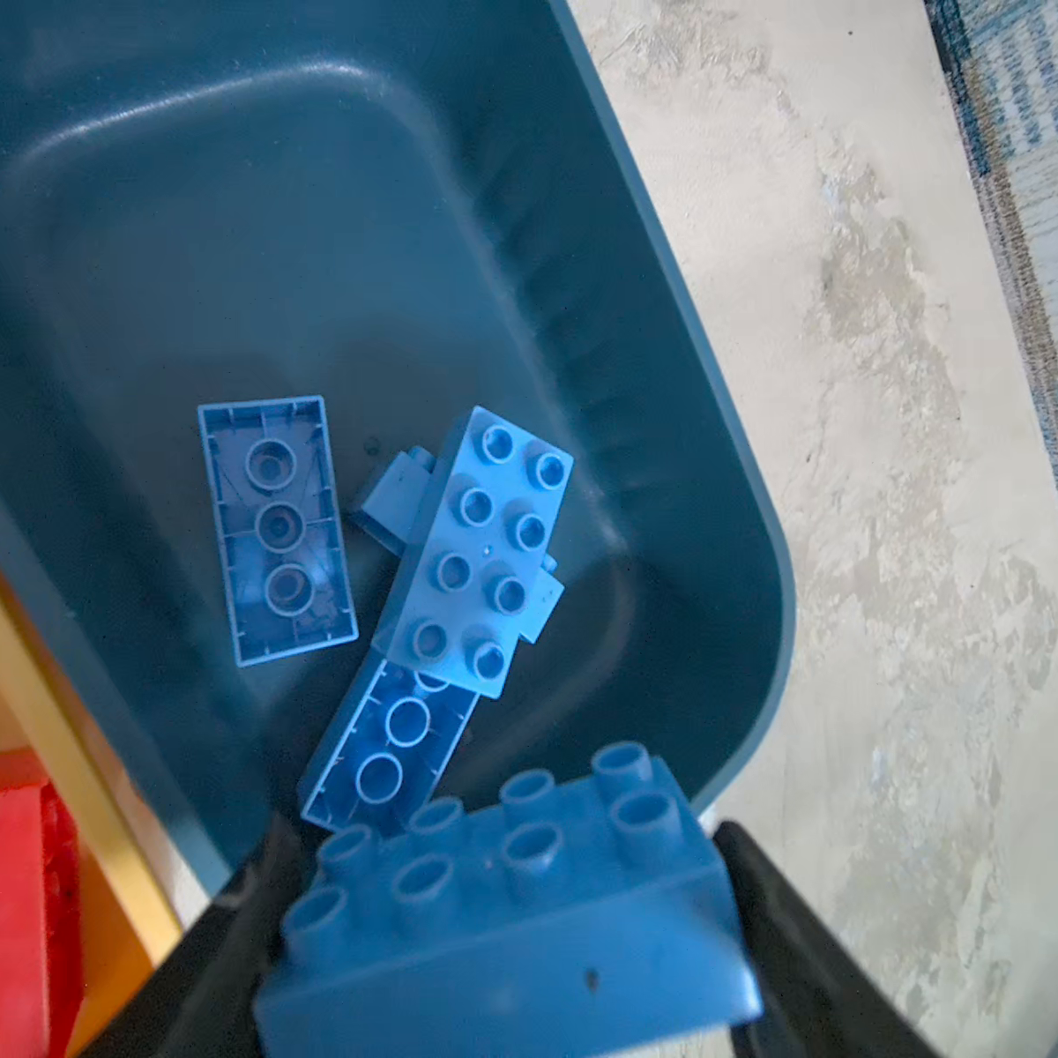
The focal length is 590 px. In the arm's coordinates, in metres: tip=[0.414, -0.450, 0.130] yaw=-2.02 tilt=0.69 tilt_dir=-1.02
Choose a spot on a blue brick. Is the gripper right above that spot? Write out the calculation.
Blue brick: at (510, 934)
Going straight down, the gripper lands at: (507, 849)
Offset right in the image: about -0.007 m
Offset up in the image: about -0.001 m
Image right, in the arm's axes = (cos(yaw), sin(yaw)) = (cos(-2.02), sin(-2.02)) = (-0.434, -0.901)
Image up, in the arm's axes = (-sin(yaw), cos(yaw)) = (0.901, -0.434)
Move = offset right * image right + offset up * image up = -0.007 * (-0.434, -0.901) + (-0.001) * (0.901, -0.434) = (0.002, 0.007) m
Target = tip + move = (0.414, -0.450) + (0.002, 0.007) = (0.416, -0.443) m
Distance to move = sqrt(0.002^2 + 0.007^2) = 0.007 m
Lined up (within 0.02 m)? 0.007 < 0.02, so yes
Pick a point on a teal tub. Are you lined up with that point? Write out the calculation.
Teal tub: at (144, 228)
Going straight down, the gripper lands at: (507, 849)
Offset right in the image: about -0.067 m
Offset up in the image: about 0.131 m
Image right, in the arm's axes = (cos(yaw), sin(yaw)) = (cos(-2.02), sin(-2.02)) = (-0.434, -0.901)
Image up, in the arm's axes = (-sin(yaw), cos(yaw)) = (0.901, -0.434)
Move = offset right * image right + offset up * image up = -0.067 * (-0.434, -0.901) + 0.131 * (0.901, -0.434) = (0.147, 0.004) m
Target = tip + move = (0.414, -0.450) + (0.147, 0.004) = (0.561, -0.446) m
Distance to move = sqrt(0.147^2 + 0.004^2) = 0.147 m
Lined up (within 0.02 m)? 0.147 >= 0.02, so no
